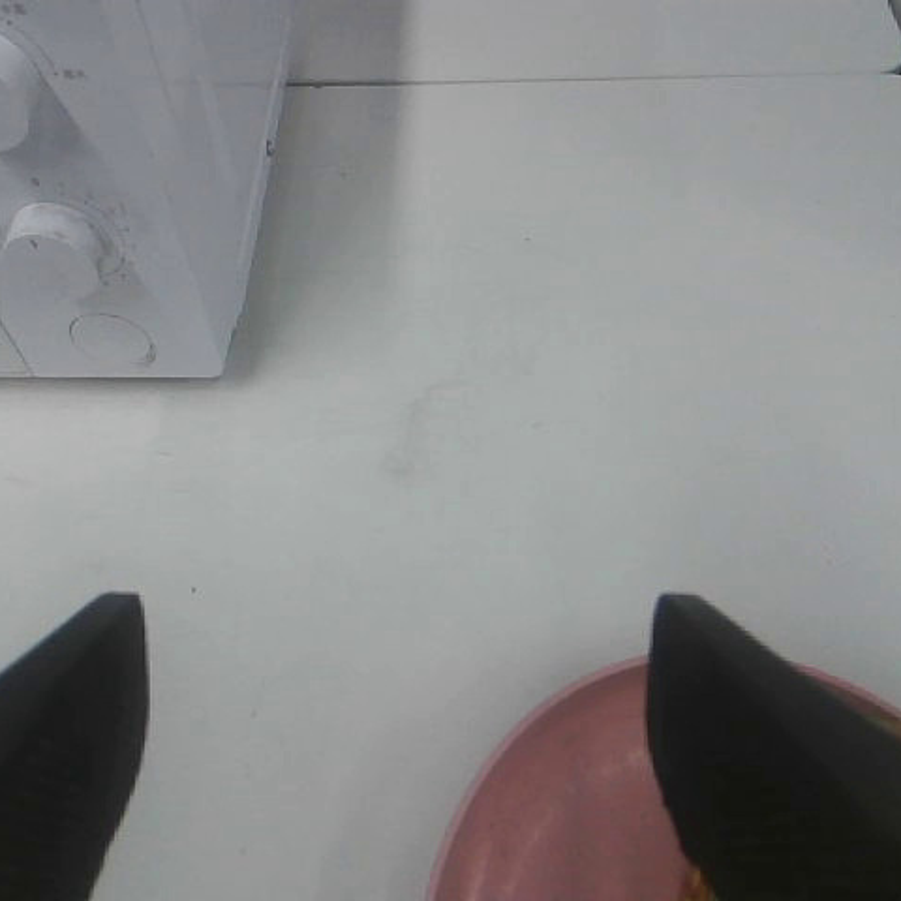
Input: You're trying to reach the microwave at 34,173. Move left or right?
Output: Left.
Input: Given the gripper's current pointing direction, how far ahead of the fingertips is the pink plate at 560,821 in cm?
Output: 15.7 cm.
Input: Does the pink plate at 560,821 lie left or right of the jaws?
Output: Right.
